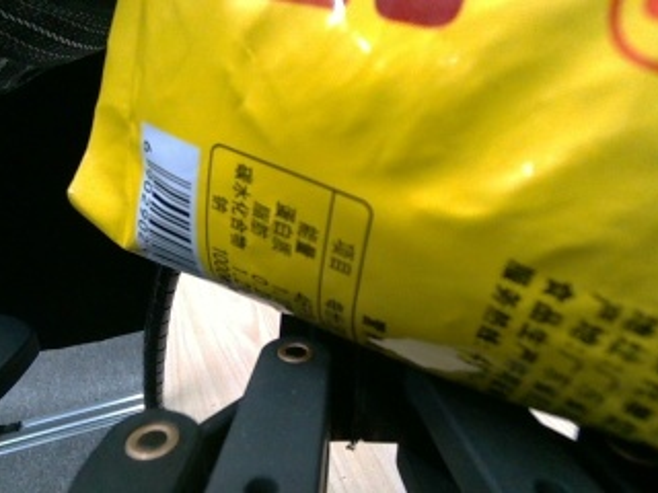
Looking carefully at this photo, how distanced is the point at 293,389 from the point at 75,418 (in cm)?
131.2

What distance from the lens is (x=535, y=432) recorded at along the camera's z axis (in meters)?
0.061

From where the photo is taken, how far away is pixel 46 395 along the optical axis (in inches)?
46.72

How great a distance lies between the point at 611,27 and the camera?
1.83 inches

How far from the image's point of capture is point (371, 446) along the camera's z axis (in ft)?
0.782

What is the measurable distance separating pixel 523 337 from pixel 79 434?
129.4 cm

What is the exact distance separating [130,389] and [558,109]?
4.451ft

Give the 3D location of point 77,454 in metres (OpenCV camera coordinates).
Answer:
(-0.602, 0.499, 1.017)

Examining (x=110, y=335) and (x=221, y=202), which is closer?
(x=221, y=202)

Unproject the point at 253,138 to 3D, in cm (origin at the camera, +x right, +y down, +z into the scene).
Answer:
(-1.0, -1.5, 6.0)

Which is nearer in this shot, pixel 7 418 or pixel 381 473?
pixel 381 473

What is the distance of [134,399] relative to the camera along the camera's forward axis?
1.170 metres

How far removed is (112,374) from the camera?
1.253 meters

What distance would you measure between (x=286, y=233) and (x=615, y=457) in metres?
0.052

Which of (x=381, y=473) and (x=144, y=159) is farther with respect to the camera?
(x=381, y=473)

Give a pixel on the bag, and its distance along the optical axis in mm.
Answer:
[441, 155], 53 mm

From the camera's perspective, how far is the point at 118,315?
3.522 ft

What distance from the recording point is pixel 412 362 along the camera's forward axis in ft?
0.224
